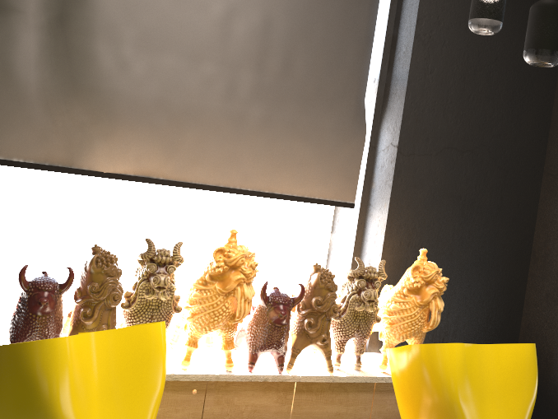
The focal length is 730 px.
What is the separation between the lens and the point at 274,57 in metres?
3.96

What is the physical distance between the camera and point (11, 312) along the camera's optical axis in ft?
12.0

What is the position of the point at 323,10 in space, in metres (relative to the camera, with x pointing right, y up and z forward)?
(0.25, 1.12, 4.05)

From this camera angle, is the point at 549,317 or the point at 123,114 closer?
the point at 123,114

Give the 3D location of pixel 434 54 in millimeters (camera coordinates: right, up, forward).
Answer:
(888, 886, 4151)

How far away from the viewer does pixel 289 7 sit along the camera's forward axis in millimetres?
3955

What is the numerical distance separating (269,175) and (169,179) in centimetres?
58

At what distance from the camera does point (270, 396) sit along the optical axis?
138 inches

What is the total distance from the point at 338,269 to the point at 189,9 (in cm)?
179

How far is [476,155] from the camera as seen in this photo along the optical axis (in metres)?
4.38

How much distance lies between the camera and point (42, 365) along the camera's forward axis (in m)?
2.20

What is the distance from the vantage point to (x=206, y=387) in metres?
3.36

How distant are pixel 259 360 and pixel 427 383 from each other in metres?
0.92

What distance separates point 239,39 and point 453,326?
2116mm

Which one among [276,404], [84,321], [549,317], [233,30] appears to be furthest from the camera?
[549,317]

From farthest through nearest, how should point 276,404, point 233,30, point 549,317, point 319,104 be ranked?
point 549,317, point 319,104, point 233,30, point 276,404

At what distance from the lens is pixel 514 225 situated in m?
4.57

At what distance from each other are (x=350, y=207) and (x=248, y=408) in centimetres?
136

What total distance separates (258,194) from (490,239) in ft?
4.90

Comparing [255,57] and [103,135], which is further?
[255,57]

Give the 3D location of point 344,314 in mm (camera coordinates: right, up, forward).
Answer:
(320, -511, 3664)

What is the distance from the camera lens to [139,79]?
11.9 feet

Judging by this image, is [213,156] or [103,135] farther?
[213,156]
